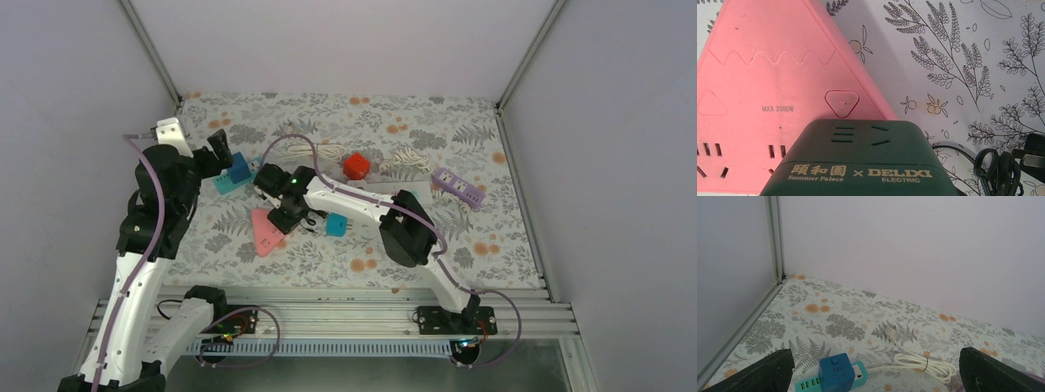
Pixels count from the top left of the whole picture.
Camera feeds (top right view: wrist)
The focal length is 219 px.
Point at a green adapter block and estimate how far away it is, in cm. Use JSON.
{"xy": [860, 193], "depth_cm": 5.7}
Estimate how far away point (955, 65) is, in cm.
13.6
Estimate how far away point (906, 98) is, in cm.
14.0
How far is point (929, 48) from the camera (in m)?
0.134
